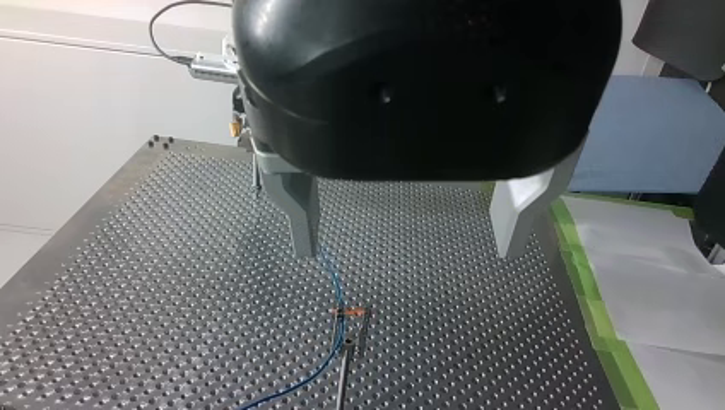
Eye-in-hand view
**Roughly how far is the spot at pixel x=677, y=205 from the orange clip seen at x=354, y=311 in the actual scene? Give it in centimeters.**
80.1

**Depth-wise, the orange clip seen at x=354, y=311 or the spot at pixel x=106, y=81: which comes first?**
orange clip seen at x=354, y=311

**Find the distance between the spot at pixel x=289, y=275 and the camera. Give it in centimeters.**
76.1

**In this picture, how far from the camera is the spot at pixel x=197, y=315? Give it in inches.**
26.5

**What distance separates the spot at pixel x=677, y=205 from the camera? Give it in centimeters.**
110.7

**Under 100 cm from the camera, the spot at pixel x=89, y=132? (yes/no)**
No

